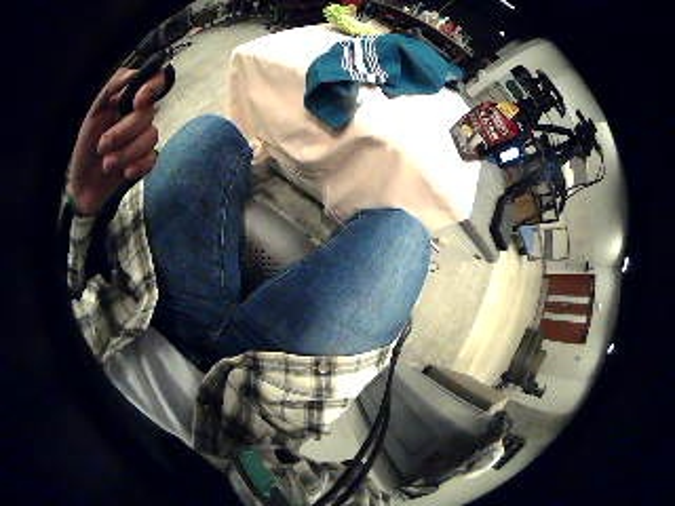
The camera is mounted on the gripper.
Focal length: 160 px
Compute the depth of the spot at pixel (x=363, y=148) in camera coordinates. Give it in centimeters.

23.9cm.

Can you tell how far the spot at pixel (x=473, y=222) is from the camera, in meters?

0.243m.

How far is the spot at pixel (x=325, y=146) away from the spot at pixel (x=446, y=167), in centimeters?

22.5cm.

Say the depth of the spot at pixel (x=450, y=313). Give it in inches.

36.0in.

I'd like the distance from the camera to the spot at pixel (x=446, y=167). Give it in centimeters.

22.6cm.

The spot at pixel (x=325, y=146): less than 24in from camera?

Yes.

